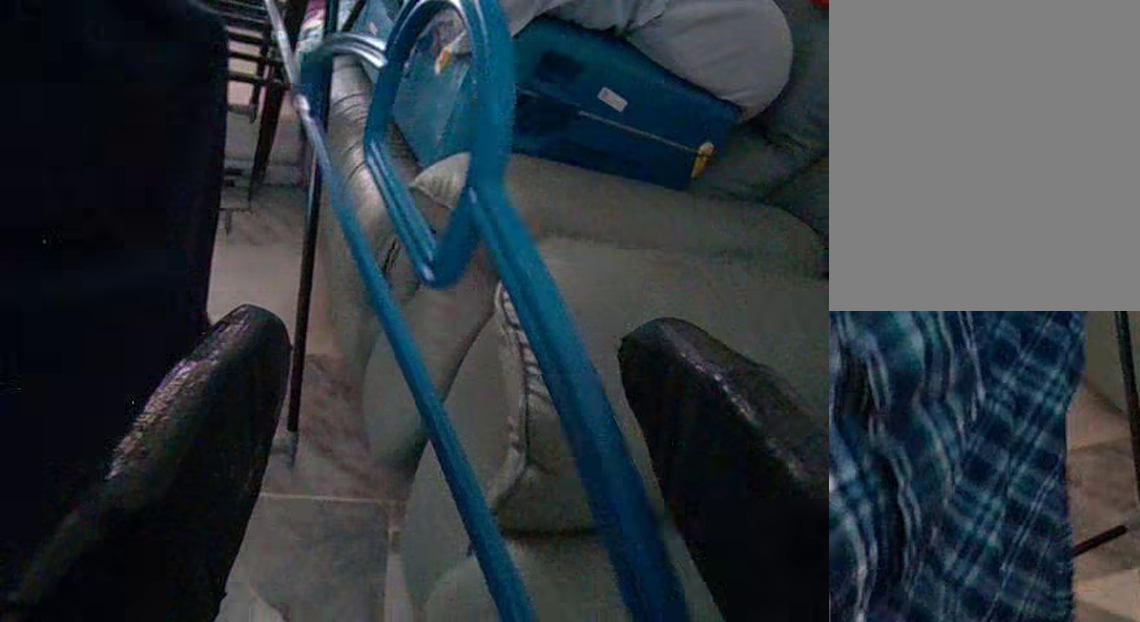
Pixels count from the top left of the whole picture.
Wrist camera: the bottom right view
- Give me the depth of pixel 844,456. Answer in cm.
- Pixel 844,456 sits 12.2 cm from the camera.
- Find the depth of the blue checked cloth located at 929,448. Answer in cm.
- The distance from the camera to the blue checked cloth located at 929,448 is 15.0 cm.
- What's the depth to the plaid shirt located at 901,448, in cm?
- The distance between the camera and the plaid shirt located at 901,448 comes out to 14.1 cm.
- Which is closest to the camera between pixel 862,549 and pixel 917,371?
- Looking at pixel 862,549 and pixel 917,371, the camera sits closer to pixel 862,549.
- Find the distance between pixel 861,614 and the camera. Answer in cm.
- The distance from the camera to pixel 861,614 is 12.3 cm.
